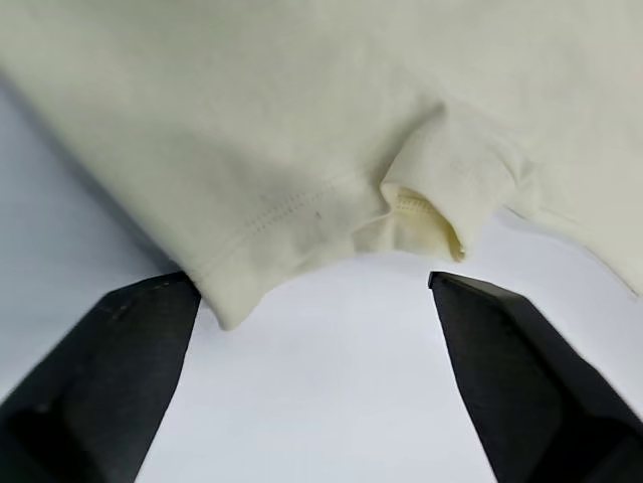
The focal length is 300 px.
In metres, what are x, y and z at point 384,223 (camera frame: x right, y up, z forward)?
(0.022, 0.012, 0.106)

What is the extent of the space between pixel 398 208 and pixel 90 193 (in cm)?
8.8

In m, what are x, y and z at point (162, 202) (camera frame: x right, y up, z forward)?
(-0.041, 0.014, 0.079)

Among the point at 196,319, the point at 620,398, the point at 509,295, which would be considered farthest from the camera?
the point at 196,319

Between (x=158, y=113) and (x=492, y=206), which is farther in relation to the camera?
(x=492, y=206)

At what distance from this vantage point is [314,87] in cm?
8.8

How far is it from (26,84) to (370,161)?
0.087m

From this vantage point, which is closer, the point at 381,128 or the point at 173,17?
the point at 173,17

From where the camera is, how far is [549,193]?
0.155 metres

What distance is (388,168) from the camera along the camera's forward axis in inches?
3.92

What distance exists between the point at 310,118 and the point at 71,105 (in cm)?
5.8

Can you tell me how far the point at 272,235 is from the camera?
0.300 ft

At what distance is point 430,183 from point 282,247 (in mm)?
50

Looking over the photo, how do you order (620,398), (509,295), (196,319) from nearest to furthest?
(620,398) → (509,295) → (196,319)

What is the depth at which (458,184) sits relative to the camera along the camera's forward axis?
99 mm

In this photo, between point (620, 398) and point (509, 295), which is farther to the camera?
point (509, 295)

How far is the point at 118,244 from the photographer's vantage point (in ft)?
0.262

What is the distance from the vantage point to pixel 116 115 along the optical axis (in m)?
0.072

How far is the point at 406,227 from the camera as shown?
0.109m

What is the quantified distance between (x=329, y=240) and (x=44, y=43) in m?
0.083

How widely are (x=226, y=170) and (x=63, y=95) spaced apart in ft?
0.124

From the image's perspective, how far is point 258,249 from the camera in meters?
0.089

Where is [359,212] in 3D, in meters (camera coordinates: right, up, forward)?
(0.013, 0.015, 0.100)
